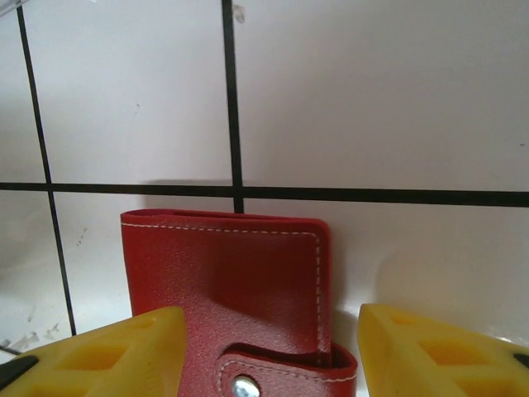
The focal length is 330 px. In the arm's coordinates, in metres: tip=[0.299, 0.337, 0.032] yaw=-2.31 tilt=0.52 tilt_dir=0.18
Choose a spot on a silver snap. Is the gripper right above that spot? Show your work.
Silver snap: pixel (246, 384)
Where the gripper would land: (277, 315)
Error right in the image ≈ -0.010 m
Error up in the image ≈ -0.024 m
Image right, in the arm's axes = (cos(yaw), sin(yaw)) = (cos(-2.31), sin(-2.31)) = (-0.674, -0.739)
Image up, in the arm's axes = (-sin(yaw), cos(yaw)) = (0.739, -0.674)
Move = error right · image right + error up · image up = -0.010 · (-0.674, -0.739) + (-0.024) · (0.739, -0.674) = (-0.011, 0.024) m
Target = tip + move = (0.299, 0.337) + (-0.011, 0.024) = (0.288, 0.361) m
Length of the move = √((-0.011)² + 0.024²) = 0.026 m
Lined up (within 0.02 m)? 0.026 ≥ 0.02, so no
